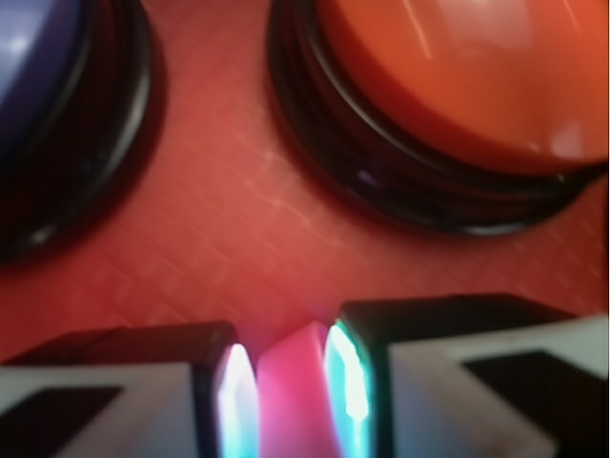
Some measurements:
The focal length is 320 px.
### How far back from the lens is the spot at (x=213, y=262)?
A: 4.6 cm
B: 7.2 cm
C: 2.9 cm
B

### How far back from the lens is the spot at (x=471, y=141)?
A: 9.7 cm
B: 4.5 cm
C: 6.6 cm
B

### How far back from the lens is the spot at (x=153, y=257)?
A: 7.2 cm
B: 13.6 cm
A

